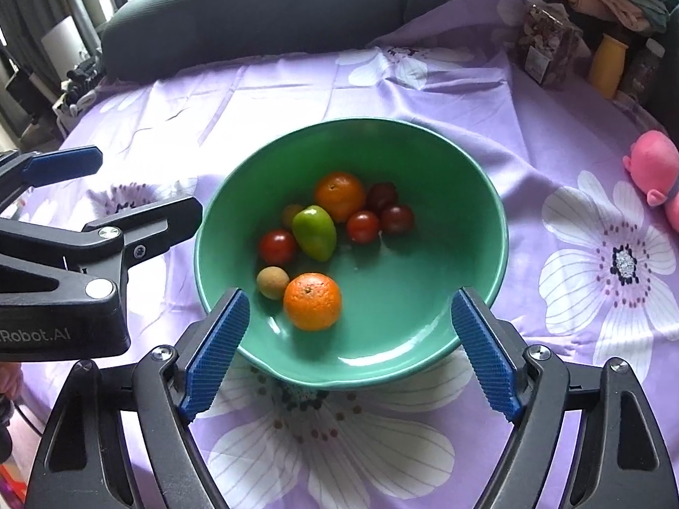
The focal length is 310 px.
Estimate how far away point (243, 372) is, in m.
0.171
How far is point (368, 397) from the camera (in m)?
0.181
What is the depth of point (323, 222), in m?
0.238
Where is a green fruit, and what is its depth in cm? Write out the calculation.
Location: (315, 231)
Endpoints: (302, 209), (330, 258)
Span in pixels = √((330 - 302)² + (258 - 209)²) = 56 px
True span ≈ 4.5 cm
Distance = focal length · true span / span in pixels = 310 · 4.5 / 56 = 24.9 cm
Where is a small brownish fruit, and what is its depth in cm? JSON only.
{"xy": [272, 282], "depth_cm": 22.4}
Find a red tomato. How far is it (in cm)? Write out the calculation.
Location: (277, 247)
Endpoints: (269, 232), (285, 263)
Span in pixels = √((285 - 269)² + (263 - 232)²) = 35 px
True span ≈ 2.8 cm
Distance = focal length · true span / span in pixels = 310 · 2.8 / 35 = 24.8 cm
